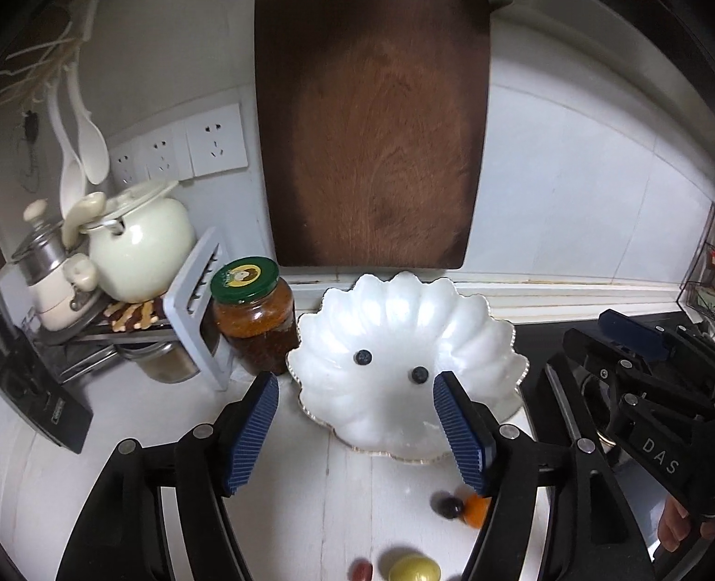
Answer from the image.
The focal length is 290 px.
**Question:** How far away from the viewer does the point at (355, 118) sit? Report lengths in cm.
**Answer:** approx. 27.6 centimetres

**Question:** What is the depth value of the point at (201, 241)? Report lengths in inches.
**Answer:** approx. 12.8 inches

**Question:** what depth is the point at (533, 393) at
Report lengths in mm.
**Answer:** approx. 320 millimetres

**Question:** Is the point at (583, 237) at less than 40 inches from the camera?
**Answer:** yes

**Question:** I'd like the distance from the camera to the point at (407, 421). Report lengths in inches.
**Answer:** approx. 11.9 inches

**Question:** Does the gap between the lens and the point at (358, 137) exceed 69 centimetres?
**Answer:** no

